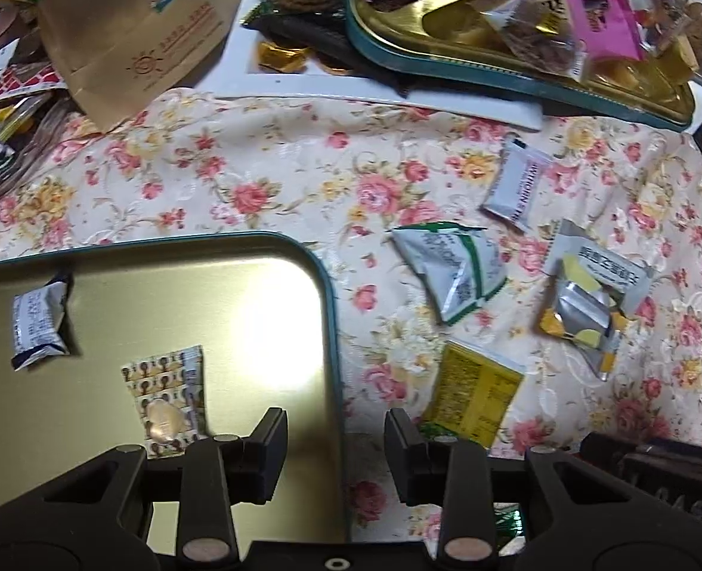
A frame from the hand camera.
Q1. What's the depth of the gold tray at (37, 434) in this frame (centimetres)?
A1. The gold tray at (37, 434) lies at roughly 22.8 centimetres from the camera.

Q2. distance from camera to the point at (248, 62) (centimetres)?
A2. The range from the camera to the point at (248, 62) is 27.5 centimetres.

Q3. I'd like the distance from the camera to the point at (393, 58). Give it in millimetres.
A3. The z-distance from the camera to the point at (393, 58) is 236 millimetres.

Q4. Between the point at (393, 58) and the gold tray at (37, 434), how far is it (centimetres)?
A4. The actual distance between the gold tray at (37, 434) and the point at (393, 58) is close to 32.6 centimetres.

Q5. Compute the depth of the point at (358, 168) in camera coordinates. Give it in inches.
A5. The point at (358, 168) lies at roughly 10.8 inches from the camera.

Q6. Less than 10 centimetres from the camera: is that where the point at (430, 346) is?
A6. No.

